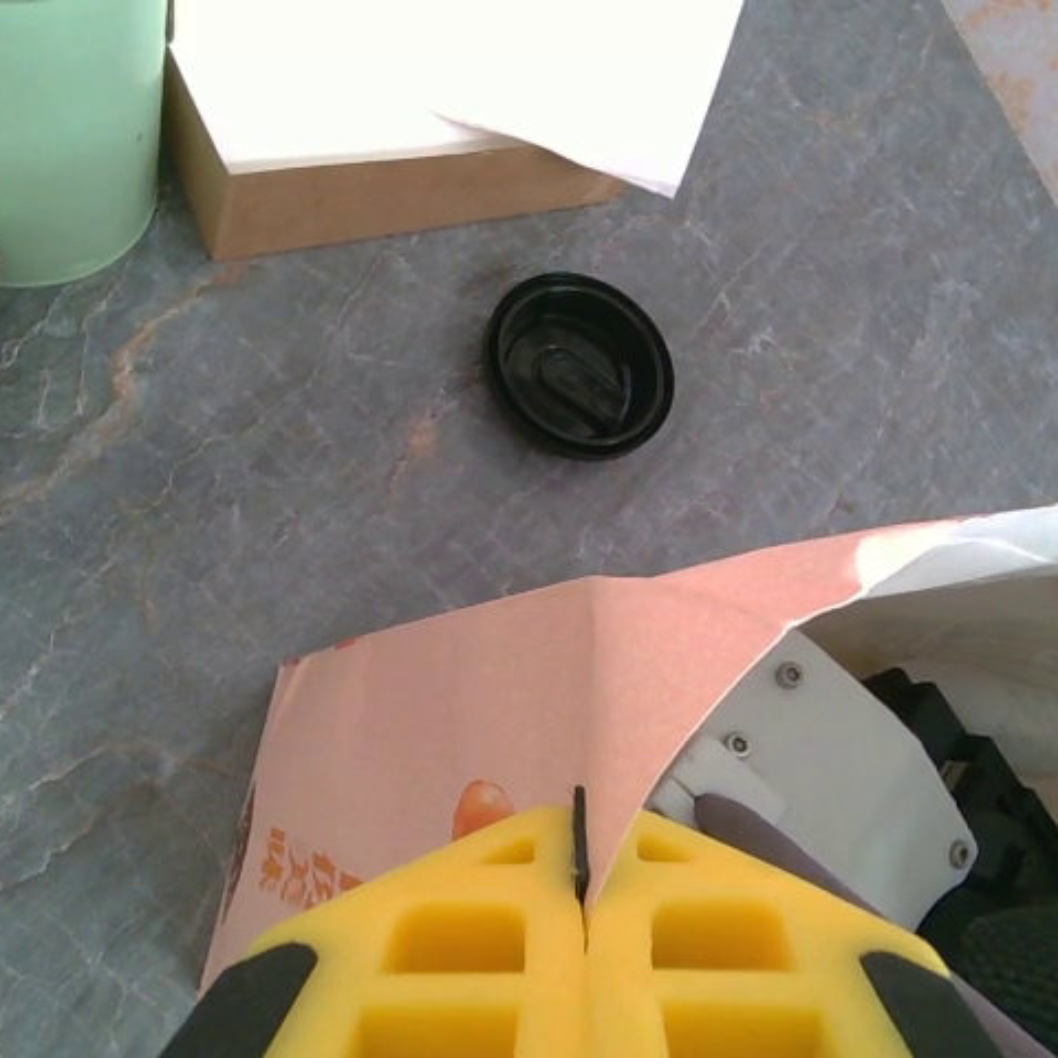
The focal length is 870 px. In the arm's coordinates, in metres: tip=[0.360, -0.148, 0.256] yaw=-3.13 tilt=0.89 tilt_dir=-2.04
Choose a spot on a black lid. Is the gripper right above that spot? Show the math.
Black lid: pixel (576, 358)
Going straight down, the gripper lands at: (249, 825)
Gap right in the picture ~ 0.124 m
Gap up in the picture ~ 0.206 m
Picture right, in the arm's axes = (cos(yaw), sin(yaw)) = (cos(-3.13), sin(-3.13)) = (-1.000, -0.012)
Picture up, in the arm's axes = (-sin(yaw), cos(yaw)) = (0.012, -1.000)
Move = gap right * picture right + gap up * picture up = 0.124 * (-1.000, -0.012) + 0.206 * (0.012, -1.000) = (-0.122, -0.207) m
Goal = tip + move = (0.360, -0.148) + (-0.122, -0.207) = (0.238, -0.355) m
Distance to move = sqrt((-0.122)**2 + (-0.207)**2) = 0.240 m
Lined up (within 0.02 m)? 0.240 >= 0.02, so no
